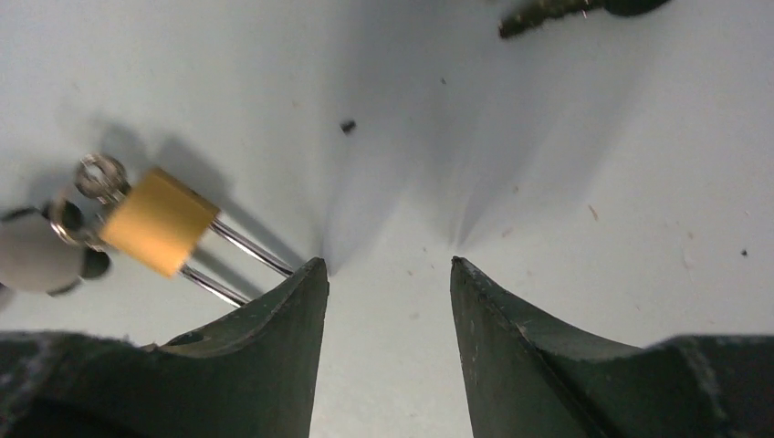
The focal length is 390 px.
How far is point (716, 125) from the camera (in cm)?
15.7
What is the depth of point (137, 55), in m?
0.12
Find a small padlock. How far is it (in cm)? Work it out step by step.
Location: (157, 218)
Edge pixels: (159, 272), (191, 190)
Size in the image = √((191 - 159)² + (272 - 190)²) = 88 px
True size ≈ 2.9 cm
Depth = focal length × true size / size in the image = 390 × 2.9 / 88 = 12.9 cm
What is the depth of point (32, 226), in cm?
12.3
